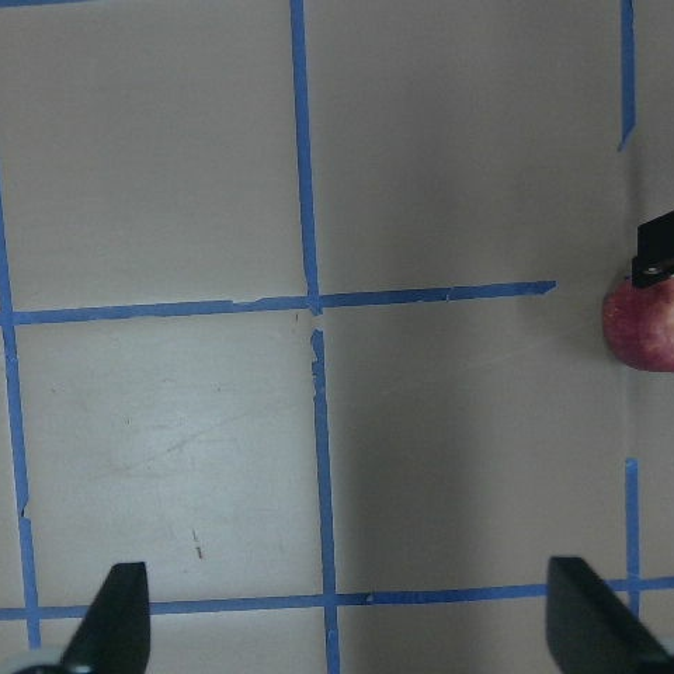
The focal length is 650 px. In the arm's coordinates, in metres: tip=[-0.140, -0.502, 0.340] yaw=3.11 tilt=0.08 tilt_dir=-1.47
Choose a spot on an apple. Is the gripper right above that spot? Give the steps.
Apple: at (671, 326)
Going straight down, the gripper lands at: (317, 396)
Error right in the image ≈ 0.236 m
Error up in the image ≈ 0.051 m
Image right, in the arm's axes = (cos(yaw), sin(yaw)) = (cos(3.11), sin(3.11)) = (-1.000, 0.032)
Image up, in the arm's axes = (-sin(yaw), cos(yaw)) = (-0.032, -1.000)
Move = error right · image right + error up · image up = 0.236 · (-1.000, 0.032) + 0.051 · (-0.032, -1.000) = (-0.238, -0.043) m
Target = tip + move = (-0.140, -0.502) + (-0.238, -0.043) = (-0.378, -0.545) m
Distance to move = √((-0.238)² + (-0.043)²) = 0.242 m
Lined up (within 0.02 m)? 0.242 ≥ 0.02, so no
